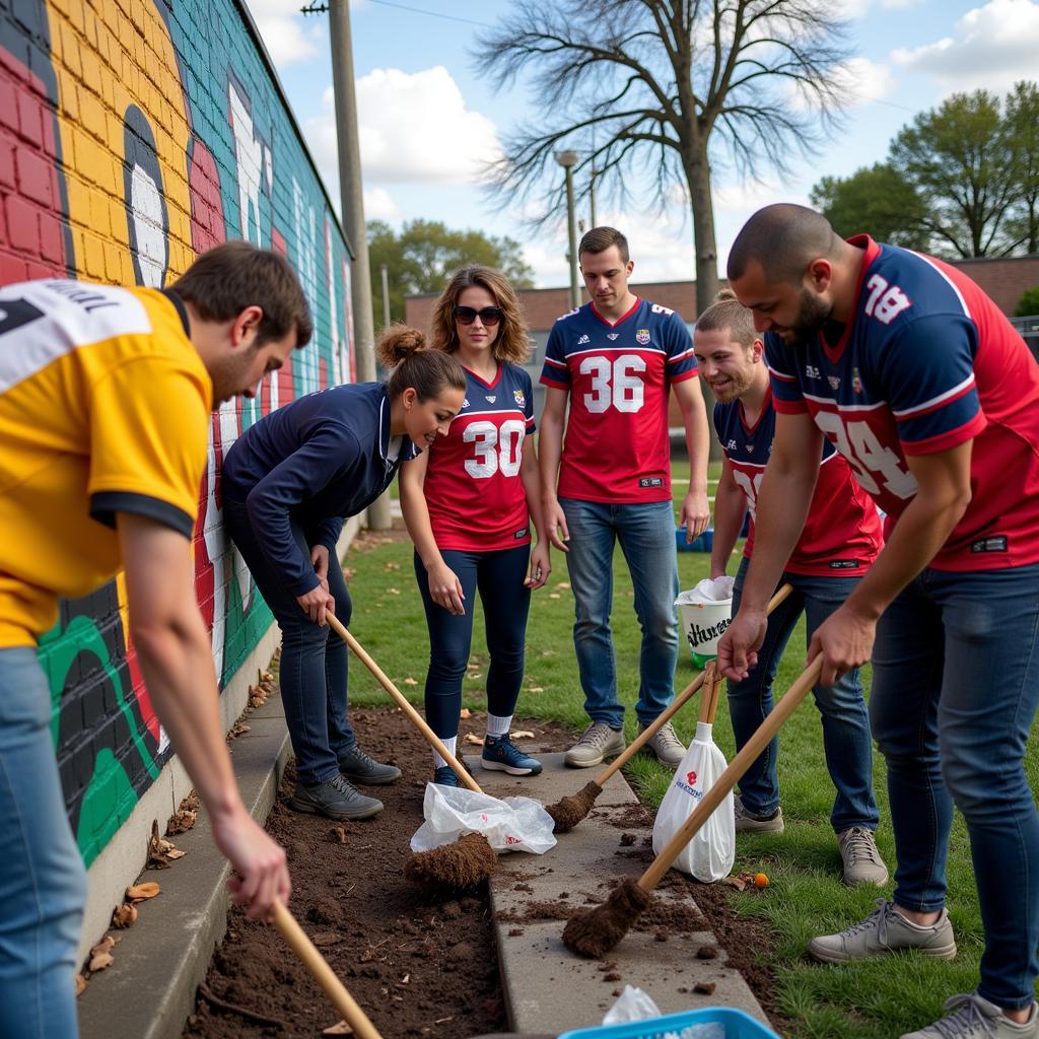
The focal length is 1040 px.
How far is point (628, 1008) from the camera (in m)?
2.480
